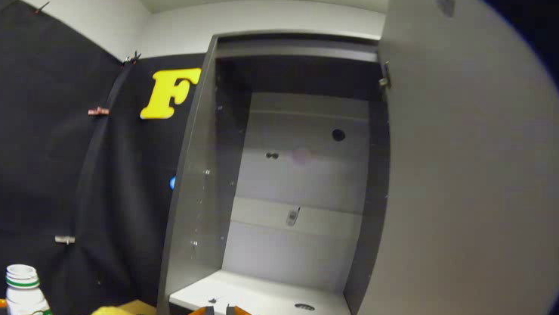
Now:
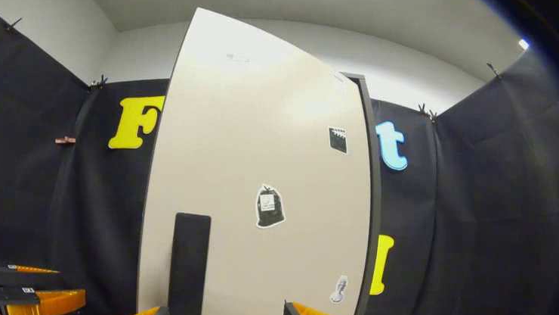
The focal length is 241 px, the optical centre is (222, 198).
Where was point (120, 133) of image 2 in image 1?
[152, 104]
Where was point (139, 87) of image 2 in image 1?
[172, 61]
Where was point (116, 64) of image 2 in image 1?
[150, 41]
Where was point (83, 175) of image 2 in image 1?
[114, 144]
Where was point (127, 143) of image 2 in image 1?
[159, 113]
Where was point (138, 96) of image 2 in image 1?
[171, 69]
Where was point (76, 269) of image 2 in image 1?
[101, 234]
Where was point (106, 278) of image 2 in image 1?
[129, 245]
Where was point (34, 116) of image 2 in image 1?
[66, 89]
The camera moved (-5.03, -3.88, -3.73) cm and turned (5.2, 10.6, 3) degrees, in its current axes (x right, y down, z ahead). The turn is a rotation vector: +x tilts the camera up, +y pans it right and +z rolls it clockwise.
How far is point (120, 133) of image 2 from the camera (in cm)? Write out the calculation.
In image 1: (152, 104)
Lens distortion: too large to triangulate
Depth by eye ≈ 92.6 cm
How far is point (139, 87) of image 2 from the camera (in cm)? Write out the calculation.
In image 1: (172, 61)
Lens distortion: too large to triangulate
Depth by eye ≈ 99.3 cm
